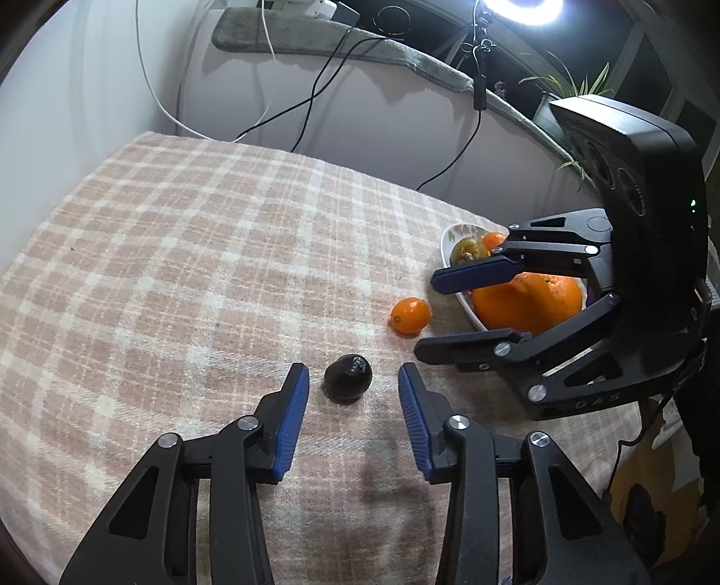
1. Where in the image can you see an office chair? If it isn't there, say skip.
skip
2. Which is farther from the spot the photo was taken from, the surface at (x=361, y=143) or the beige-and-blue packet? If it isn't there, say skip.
skip
3. Checking: how far is the surface at (x=333, y=66) from my camera right now?
321mm
4. Give me the range from the camera to the small dark round fruit. If it isn't there, say skip.
131mm
5. How far is the surface at (x=590, y=321) from me, looking through this camera?
86mm
